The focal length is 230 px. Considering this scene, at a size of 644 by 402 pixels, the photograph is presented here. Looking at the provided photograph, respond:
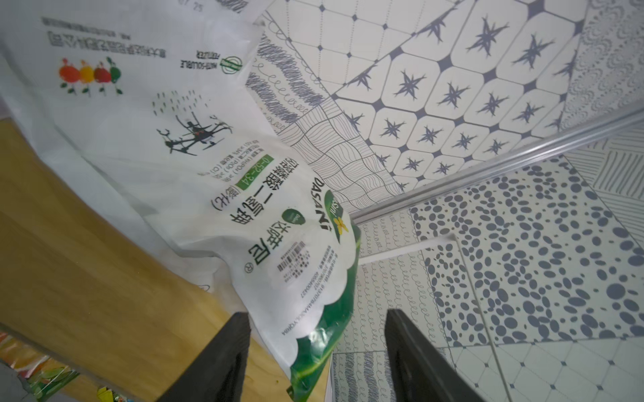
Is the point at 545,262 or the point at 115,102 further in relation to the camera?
the point at 545,262

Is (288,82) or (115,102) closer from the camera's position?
(115,102)

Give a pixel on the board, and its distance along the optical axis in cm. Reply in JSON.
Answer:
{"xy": [87, 264], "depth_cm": 11.5}

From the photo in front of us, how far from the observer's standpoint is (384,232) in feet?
2.214

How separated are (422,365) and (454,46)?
0.406 m

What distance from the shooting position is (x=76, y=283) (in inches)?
4.34

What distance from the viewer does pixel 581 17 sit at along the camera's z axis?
0.310 meters

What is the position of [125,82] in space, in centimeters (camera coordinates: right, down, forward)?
(-11.4, -6.3, 13.3)

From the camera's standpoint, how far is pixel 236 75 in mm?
225

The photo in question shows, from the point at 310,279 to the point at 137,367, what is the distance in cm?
10.0

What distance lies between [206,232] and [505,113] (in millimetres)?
556

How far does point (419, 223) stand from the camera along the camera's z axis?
0.623m

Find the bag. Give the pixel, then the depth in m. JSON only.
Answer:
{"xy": [209, 168], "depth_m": 0.164}

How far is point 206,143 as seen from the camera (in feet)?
0.581

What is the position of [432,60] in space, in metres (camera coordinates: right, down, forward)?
(0.176, -0.195, 0.346)

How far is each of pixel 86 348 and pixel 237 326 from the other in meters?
0.085

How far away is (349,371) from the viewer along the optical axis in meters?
0.583

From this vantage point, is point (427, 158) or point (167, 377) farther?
point (427, 158)

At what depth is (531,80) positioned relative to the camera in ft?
1.263
